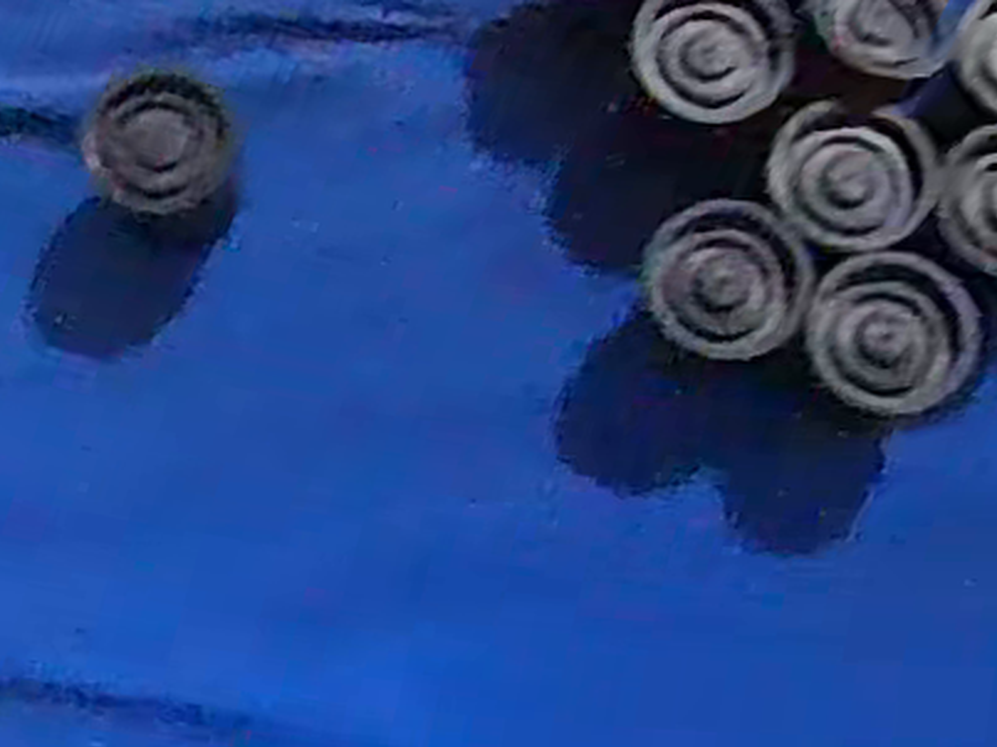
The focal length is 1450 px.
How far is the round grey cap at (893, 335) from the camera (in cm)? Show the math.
Endpoints: (802, 335), (985, 335)
Real span ≈ 3.9 cm
Span in pixels = 985 − 802 = 183 px
Distance = focal length × real span ÷ span in pixels = 1450 × 3.9 ÷ 183 = 30.9 cm
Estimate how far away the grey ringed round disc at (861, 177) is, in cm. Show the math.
Endpoints: (764, 176), (938, 176)
Real span ≈ 3.8 cm
Span in pixels = 938 − 764 = 174 px
Distance = focal length × real span ÷ span in pixels = 1450 × 3.8 ÷ 174 = 31.7 cm
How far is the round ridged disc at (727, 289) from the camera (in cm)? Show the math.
Endpoints: (639, 277), (816, 277)
Real span ≈ 3.8 cm
Span in pixels = 816 − 639 = 177 px
Distance = focal length × real span ÷ span in pixels = 1450 × 3.8 ÷ 177 = 31.1 cm
